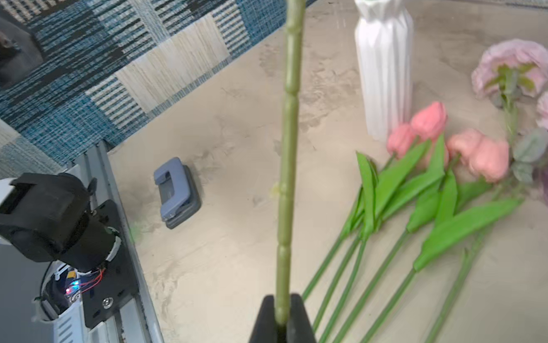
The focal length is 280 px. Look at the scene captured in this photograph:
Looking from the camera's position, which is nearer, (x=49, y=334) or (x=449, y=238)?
(x=449, y=238)

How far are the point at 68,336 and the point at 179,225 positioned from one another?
18.1cm

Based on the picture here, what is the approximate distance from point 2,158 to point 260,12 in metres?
0.653

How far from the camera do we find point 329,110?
1.523 feet

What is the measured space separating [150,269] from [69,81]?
0.433 m

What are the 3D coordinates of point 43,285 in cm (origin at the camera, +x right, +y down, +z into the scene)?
(-35.4, 16.2, 45.0)

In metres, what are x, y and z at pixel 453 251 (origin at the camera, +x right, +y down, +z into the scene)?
(0.184, 0.076, 0.284)

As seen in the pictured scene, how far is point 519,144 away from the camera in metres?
0.297

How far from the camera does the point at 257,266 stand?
0.347 meters

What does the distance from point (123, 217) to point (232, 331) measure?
28.1cm

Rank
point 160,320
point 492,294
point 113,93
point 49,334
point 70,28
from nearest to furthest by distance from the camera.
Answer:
1. point 492,294
2. point 160,320
3. point 49,334
4. point 70,28
5. point 113,93

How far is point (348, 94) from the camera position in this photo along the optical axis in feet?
1.554

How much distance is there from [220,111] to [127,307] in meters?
0.352

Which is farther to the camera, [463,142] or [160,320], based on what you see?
[160,320]

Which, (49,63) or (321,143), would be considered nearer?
(321,143)

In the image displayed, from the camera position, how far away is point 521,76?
33.6 cm

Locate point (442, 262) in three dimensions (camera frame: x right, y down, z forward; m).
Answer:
(0.171, 0.085, 0.282)

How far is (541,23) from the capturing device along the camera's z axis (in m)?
0.416

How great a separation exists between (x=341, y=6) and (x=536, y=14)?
38.3 centimetres

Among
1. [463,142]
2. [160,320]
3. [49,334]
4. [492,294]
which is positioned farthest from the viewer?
[49,334]

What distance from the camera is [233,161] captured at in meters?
0.473

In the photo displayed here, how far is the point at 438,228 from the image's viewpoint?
0.273m

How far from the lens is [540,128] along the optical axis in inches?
11.39
